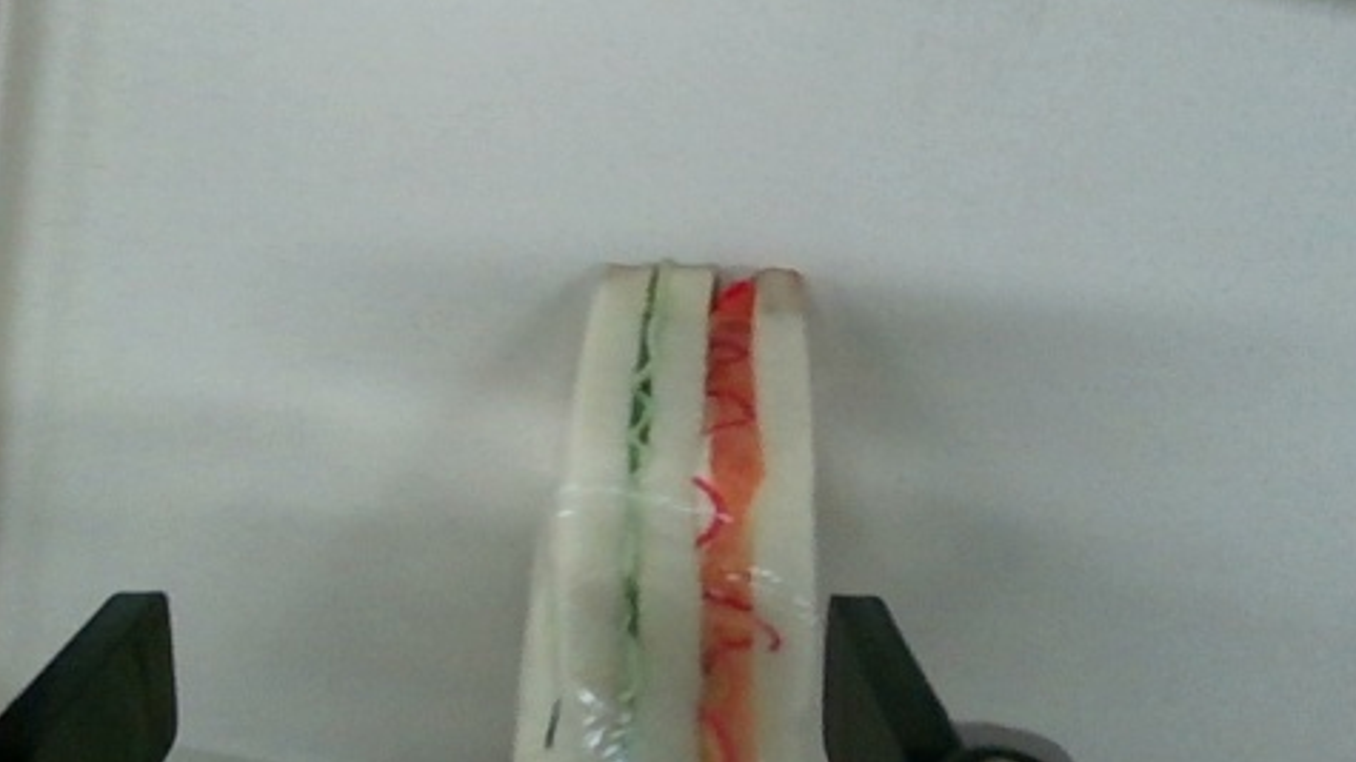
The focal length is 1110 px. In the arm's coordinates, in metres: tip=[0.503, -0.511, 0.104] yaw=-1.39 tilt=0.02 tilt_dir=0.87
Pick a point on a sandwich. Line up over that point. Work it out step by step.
Sandwich: at (675, 612)
Where the gripper would land: (544, 407)
Gap right in the picture ≈ 0.026 m
Gap up in the picture ≈ -0.012 m
Picture right, in the arm's axes = (cos(yaw), sin(yaw)) = (cos(-1.39), sin(-1.39)) = (0.180, -0.984)
Picture up, in the arm's axes = (-sin(yaw), cos(yaw)) = (0.984, 0.180)
Move = gap right × picture right + gap up × picture up = 0.026 × (0.180, -0.984) + (-0.012) × (0.984, 0.180) = (-0.007, -0.028) m
Goal = tip + move = (0.503, -0.511) + (-0.007, -0.028) = (0.496, -0.539) m
Length of the move = √((-0.007)² + (-0.028)²) = 0.029 m
Lined up before the move (within 0.02 m)? 0.029 ≥ 0.02, so no
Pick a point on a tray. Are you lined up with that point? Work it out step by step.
Tray: at (301, 189)
Where the gripper would land: (544, 407)
Gap right in the picture ≈ -0.057 m
Gap up in the picture ≈ 0.054 m
Picture right, in the arm's axes = (cos(yaw), sin(yaw)) = (cos(-1.39), sin(-1.39)) = (0.180, -0.984)
Picture up, in the arm's axes = (-sin(yaw), cos(yaw)) = (0.984, 0.180)
Move = gap right × picture right + gap up × picture up = -0.057 × (0.180, -0.984) + 0.054 × (0.984, 0.180) = (0.043, 0.066) m
Goal = tip + move = (0.503, -0.511) + (0.043, 0.066) = (0.546, -0.445) m
Length of the move = √(0.043² + 0.066²) = 0.079 m
Lined up (within 0.02 m)? 0.079 ≥ 0.02, so no
